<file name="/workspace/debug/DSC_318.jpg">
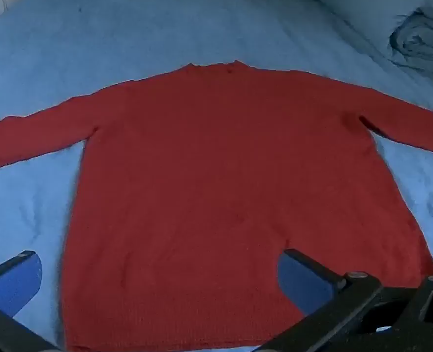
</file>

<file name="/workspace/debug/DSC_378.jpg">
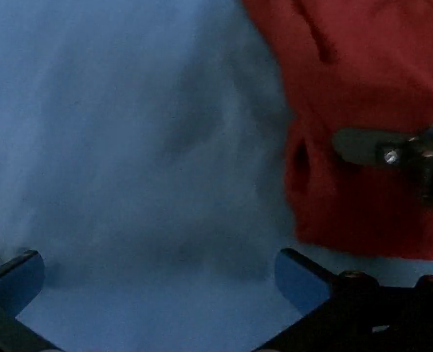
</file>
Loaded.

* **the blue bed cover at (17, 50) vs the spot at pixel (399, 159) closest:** the spot at pixel (399, 159)
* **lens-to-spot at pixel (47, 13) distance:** 23.3 centimeters
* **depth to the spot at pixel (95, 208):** 16.7 centimeters
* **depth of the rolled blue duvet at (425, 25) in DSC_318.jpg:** 72.7 centimeters
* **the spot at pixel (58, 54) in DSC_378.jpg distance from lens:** 21.3 centimeters
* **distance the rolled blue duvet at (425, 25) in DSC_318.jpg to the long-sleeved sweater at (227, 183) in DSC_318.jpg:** 66.1 centimeters
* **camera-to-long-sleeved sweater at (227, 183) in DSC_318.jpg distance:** 46.4 centimeters
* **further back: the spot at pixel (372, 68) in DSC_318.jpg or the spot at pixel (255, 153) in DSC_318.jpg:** the spot at pixel (372, 68) in DSC_318.jpg
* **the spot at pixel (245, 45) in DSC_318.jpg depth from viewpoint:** 81.6 centimeters
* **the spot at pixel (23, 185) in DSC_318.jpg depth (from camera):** 45.5 centimeters
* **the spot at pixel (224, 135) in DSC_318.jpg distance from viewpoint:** 54.1 centimeters
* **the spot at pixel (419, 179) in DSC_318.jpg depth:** 50.1 centimeters
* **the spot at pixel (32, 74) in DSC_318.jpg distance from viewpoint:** 69.9 centimeters
